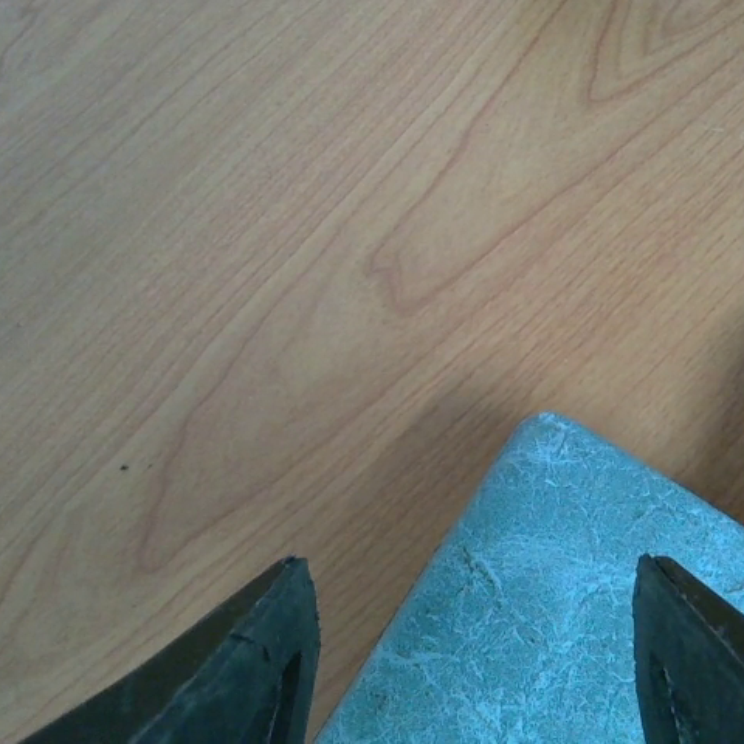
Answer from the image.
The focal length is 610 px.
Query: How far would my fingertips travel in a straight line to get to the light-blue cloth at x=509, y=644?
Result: Close to 4.6 cm.
